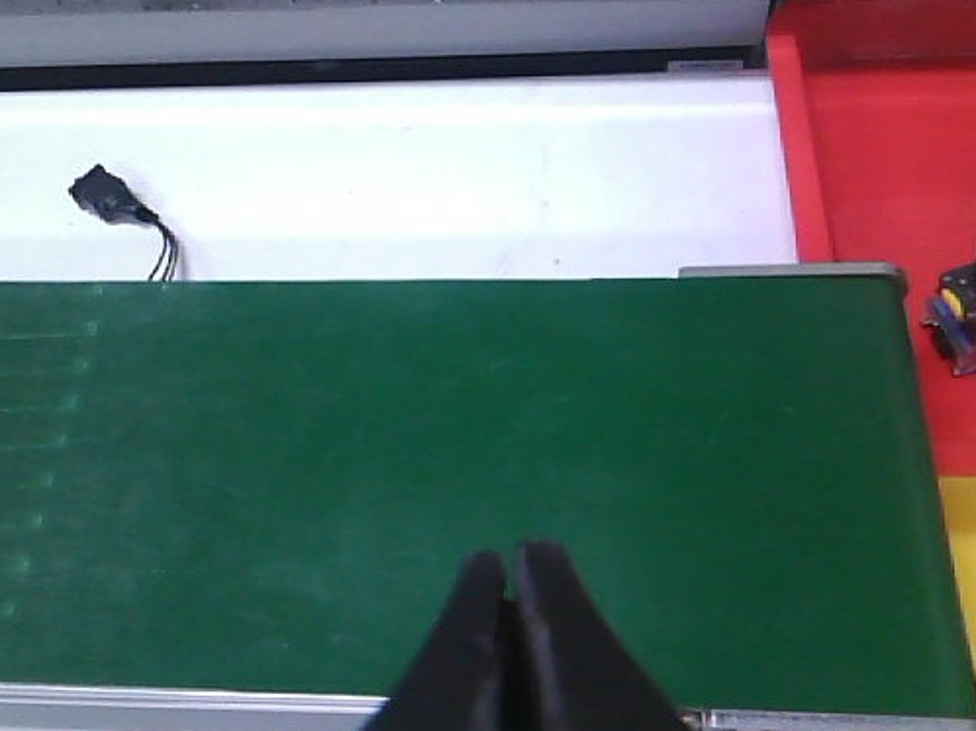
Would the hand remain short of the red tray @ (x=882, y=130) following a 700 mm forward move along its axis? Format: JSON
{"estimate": false}
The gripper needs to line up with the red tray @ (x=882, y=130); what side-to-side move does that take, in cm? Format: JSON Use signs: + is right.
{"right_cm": 17.6}
